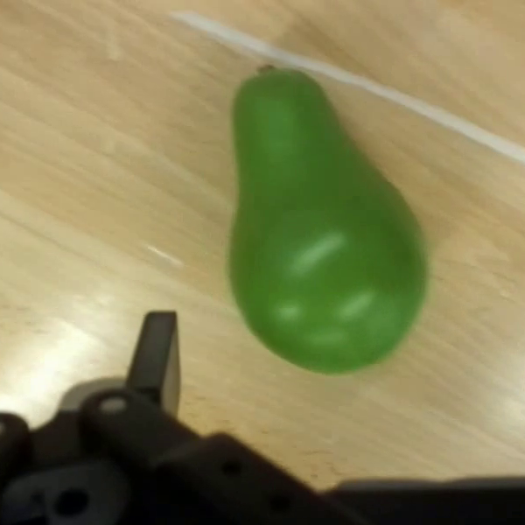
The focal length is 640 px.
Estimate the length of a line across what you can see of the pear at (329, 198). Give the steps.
Physical size ≈ 8.4 cm
Edges: (324, 373), (332, 103)
Size in the image = √((332 − 324)² + (373 − 103)²) = 270 px
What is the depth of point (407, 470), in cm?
26.9
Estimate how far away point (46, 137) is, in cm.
24.0
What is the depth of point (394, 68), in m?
0.215
